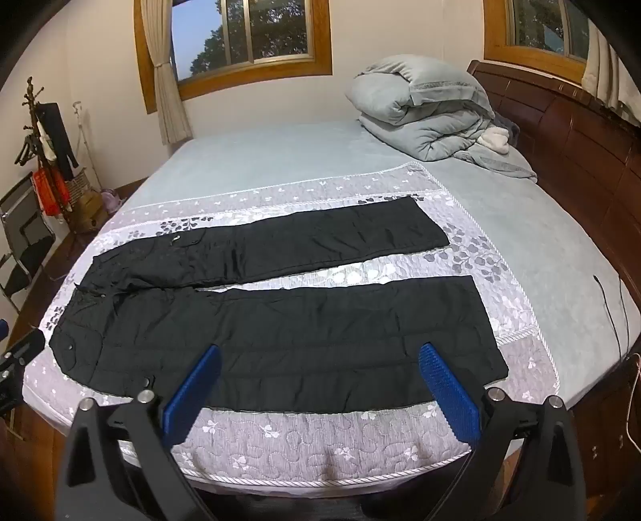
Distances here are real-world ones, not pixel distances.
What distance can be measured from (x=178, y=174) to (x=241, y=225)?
2.291 feet

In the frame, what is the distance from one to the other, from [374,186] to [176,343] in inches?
26.20

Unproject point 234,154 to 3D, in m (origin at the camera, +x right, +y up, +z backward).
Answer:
(-0.420, 0.588, -1.062)

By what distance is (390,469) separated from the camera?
22.4 cm

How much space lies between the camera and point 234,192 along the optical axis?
0.772m

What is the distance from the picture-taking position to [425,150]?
32.94 inches

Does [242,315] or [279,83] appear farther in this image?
[279,83]

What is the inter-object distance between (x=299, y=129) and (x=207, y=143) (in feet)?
1.892

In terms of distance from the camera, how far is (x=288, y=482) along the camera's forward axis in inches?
8.74

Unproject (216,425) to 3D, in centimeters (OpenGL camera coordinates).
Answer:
(-14.2, -20.9, -27.0)

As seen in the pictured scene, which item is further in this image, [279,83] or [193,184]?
[279,83]

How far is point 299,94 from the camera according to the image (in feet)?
5.438

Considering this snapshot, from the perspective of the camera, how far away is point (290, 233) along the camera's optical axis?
0.536 meters

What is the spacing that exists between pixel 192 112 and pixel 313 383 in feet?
7.626

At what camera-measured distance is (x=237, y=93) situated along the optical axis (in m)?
1.575

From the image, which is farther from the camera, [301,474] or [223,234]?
[223,234]

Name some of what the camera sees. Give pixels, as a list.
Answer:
- wooden headboard (561, 132)
- cable (609, 317)

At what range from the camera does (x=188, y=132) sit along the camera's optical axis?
1.676 meters
